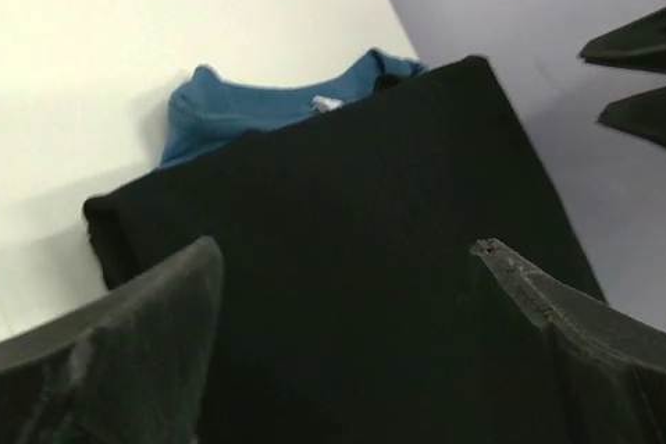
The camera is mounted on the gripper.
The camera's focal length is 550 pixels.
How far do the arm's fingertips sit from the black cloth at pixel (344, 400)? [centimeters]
~8.5 centimeters
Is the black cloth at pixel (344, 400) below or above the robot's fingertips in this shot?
below
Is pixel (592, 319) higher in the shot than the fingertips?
no
